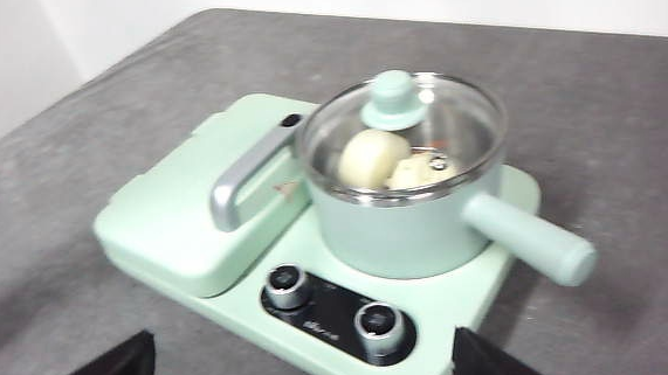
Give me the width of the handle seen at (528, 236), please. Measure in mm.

approximately 29 mm

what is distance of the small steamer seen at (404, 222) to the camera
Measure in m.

approximately 0.370 m

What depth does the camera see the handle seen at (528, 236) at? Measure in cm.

approximately 34.2 cm

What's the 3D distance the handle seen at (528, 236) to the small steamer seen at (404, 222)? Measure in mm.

approximately 80 mm

